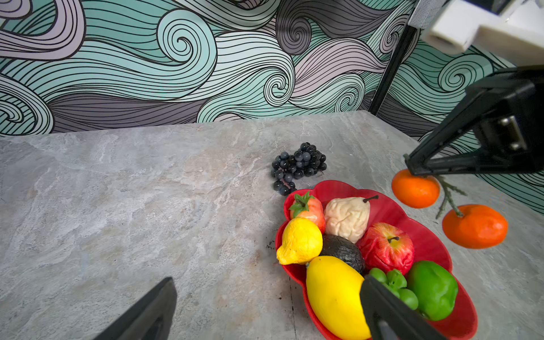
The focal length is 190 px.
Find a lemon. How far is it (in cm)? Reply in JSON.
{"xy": [301, 247], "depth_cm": 22.9}
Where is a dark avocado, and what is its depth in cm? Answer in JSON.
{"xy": [339, 248], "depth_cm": 25.9}
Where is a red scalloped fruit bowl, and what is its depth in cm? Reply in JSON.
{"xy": [458, 327], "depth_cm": 21.4}
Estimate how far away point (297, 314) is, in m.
0.24
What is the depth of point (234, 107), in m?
0.62
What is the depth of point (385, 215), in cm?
34.3
